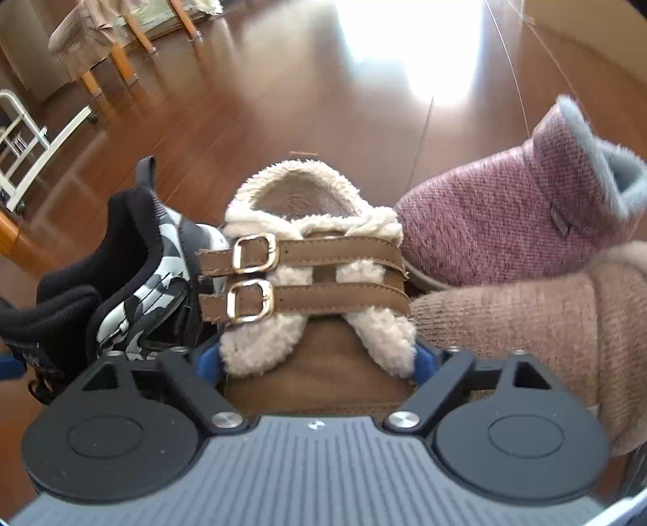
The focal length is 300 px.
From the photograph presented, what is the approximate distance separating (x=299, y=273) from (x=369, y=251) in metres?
0.027

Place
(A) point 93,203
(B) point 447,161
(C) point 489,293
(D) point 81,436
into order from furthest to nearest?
1. (A) point 93,203
2. (B) point 447,161
3. (C) point 489,293
4. (D) point 81,436

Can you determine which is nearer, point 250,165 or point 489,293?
point 489,293

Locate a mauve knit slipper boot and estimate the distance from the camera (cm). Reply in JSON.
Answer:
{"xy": [518, 219], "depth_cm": 16.1}

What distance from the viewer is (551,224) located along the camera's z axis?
0.482ft

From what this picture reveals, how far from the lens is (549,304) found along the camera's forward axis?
0.117 metres

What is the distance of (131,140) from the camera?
473 mm

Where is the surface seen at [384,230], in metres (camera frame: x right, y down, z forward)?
(0.029, -0.013, 0.124)

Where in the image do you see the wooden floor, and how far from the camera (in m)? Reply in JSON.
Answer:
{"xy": [283, 101], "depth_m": 0.407}

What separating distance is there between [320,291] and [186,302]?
100mm

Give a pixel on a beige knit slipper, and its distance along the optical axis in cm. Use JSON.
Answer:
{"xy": [526, 324], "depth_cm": 12.0}

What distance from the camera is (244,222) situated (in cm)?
11.6

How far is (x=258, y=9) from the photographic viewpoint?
989mm

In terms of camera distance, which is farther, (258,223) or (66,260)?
(66,260)

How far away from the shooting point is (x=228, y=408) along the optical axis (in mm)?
64

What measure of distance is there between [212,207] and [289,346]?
0.252 m

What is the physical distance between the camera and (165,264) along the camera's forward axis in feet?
0.513

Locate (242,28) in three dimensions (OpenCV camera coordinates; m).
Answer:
(-0.246, -0.798, 0.789)

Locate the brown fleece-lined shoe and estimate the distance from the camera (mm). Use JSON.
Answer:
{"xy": [316, 308], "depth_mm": 104}

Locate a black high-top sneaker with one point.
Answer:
(134, 275)

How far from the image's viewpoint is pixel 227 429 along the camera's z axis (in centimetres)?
5.7

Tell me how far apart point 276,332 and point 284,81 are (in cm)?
47.8
